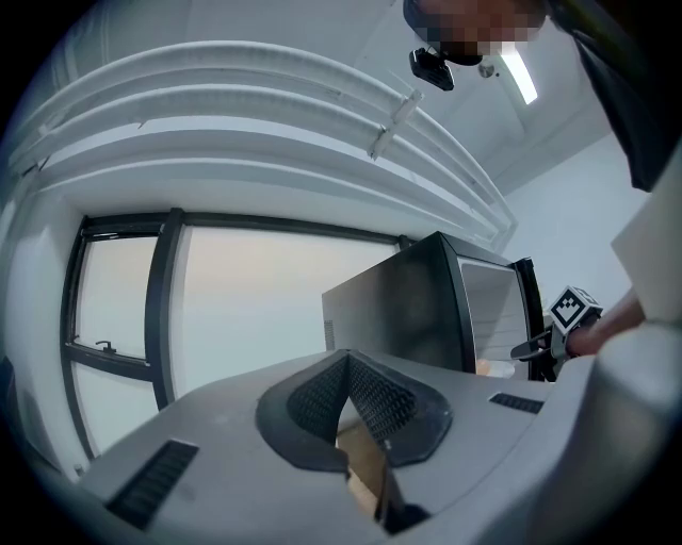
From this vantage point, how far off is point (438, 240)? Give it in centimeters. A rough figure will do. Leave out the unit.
13

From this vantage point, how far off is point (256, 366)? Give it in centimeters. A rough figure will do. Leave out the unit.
70

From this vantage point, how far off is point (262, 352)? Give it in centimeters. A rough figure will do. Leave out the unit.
74

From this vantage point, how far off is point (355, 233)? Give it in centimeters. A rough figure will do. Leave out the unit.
118

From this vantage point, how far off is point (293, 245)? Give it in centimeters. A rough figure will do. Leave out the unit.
99

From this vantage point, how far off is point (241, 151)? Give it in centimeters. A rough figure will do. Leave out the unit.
65

